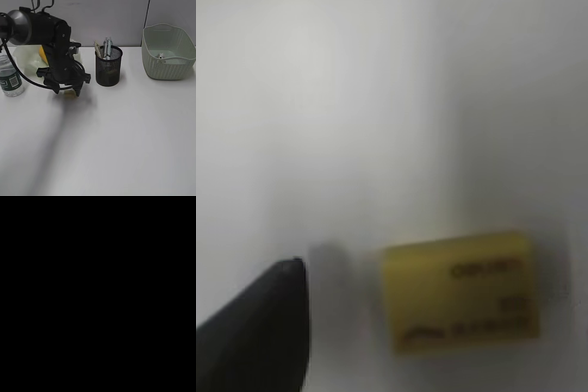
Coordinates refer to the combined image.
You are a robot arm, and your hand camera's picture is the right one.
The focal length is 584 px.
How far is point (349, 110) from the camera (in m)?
0.128
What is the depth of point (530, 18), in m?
0.125
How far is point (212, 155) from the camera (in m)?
0.129
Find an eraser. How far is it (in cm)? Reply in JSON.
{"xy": [462, 290], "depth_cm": 12.3}
